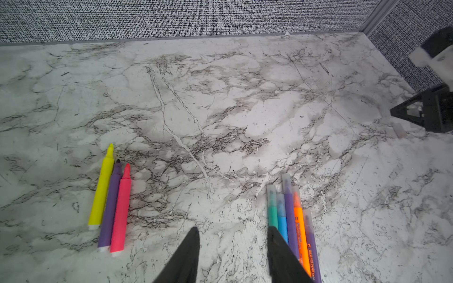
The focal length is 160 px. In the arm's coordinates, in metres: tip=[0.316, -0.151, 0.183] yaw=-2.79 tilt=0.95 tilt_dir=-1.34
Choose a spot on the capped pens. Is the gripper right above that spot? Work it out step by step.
Capped pens: at (291, 220)
Going straight down, the gripper lands at: (213, 231)
Gap right in the picture ≈ 0.130 m
Gap up in the picture ≈ 0.014 m
Picture right, in the arm's axes = (cos(yaw), sin(yaw)) = (cos(-2.79), sin(-2.79)) = (-0.939, -0.344)
Picture up, in the arm's axes = (-sin(yaw), cos(yaw)) = (0.344, -0.939)
Move = gap right · picture right + gap up · picture up = 0.130 · (-0.939, -0.344) + 0.014 · (0.344, -0.939) = (-0.117, -0.058) m
Target = tip + move = (0.316, -0.151) + (-0.117, -0.058) = (0.199, -0.209) m
Length of the move = √((-0.117)² + (-0.058)²) = 0.131 m
Lined up (within 0.02 m)? 0.131 ≥ 0.02, so no
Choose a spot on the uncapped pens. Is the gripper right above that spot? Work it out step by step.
Uncapped pens: at (110, 203)
Going straight down, the gripper lands at: (213, 231)
Gap right in the picture ≈ -0.152 m
Gap up in the picture ≈ 0.033 m
Picture right, in the arm's axes = (cos(yaw), sin(yaw)) = (cos(-2.79), sin(-2.79)) = (-0.939, -0.344)
Picture up, in the arm's axes = (-sin(yaw), cos(yaw)) = (0.344, -0.939)
Move = gap right · picture right + gap up · picture up = -0.152 · (-0.939, -0.344) + 0.033 · (0.344, -0.939) = (0.154, 0.021) m
Target = tip + move = (0.316, -0.151) + (0.154, 0.021) = (0.470, -0.130) m
Length of the move = √(0.154² + 0.021²) = 0.155 m
Lined up (within 0.02 m)? 0.155 ≥ 0.02, so no
